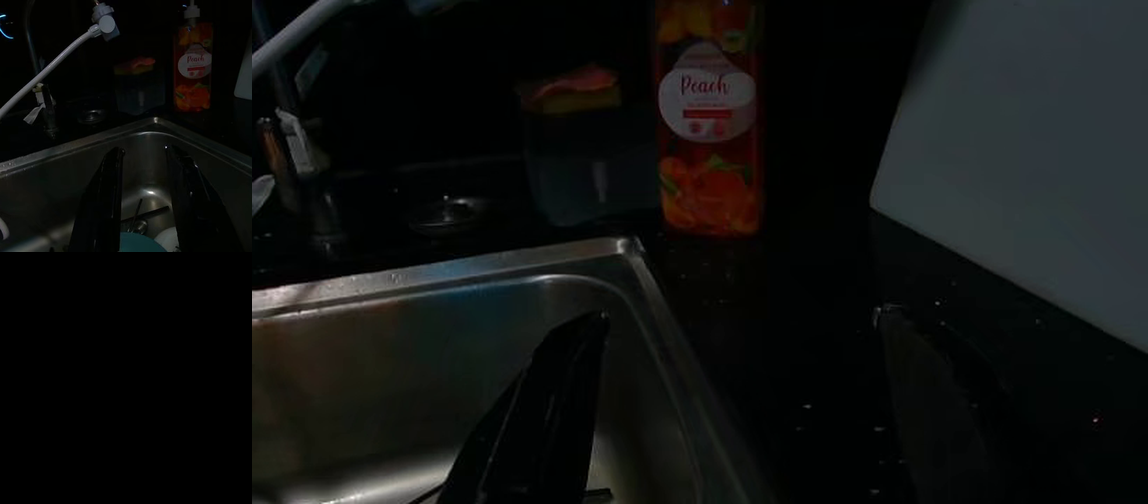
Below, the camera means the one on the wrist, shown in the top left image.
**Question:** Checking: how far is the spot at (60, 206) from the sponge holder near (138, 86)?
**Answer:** 34.6 centimeters.

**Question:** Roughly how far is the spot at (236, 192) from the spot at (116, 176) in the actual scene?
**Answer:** 36.3 centimeters.

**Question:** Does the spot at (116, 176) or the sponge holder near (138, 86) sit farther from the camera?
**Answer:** The sponge holder near (138, 86).

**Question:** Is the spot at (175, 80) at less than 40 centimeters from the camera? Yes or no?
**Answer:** No.

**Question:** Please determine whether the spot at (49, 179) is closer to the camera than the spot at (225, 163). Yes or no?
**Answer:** No.

